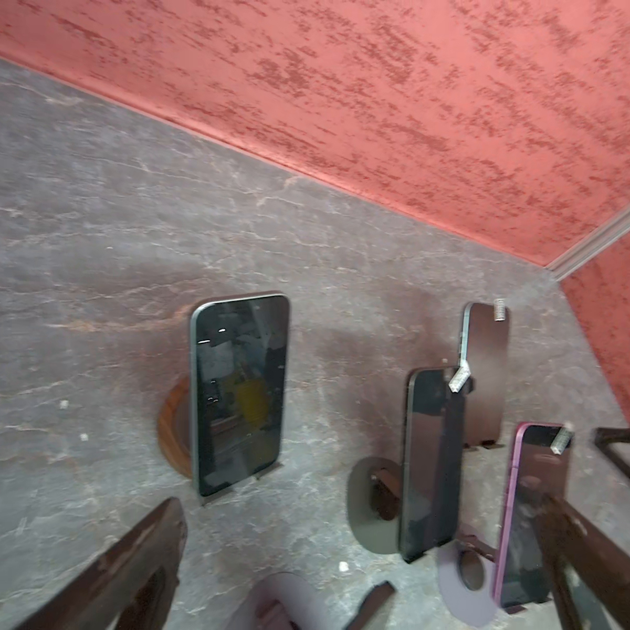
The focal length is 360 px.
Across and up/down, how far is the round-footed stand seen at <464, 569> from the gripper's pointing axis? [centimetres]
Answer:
Right 11.0 centimetres, down 29.8 centimetres.
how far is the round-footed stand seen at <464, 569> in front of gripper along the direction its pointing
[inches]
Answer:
6.0 inches.
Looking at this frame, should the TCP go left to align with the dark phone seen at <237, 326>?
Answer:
Yes.
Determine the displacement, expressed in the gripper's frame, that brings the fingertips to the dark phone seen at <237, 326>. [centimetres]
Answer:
Left 8.0 centimetres, down 2.6 centimetres, forward 14.7 centimetres.
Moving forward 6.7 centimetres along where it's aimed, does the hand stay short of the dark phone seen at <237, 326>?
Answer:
Yes.
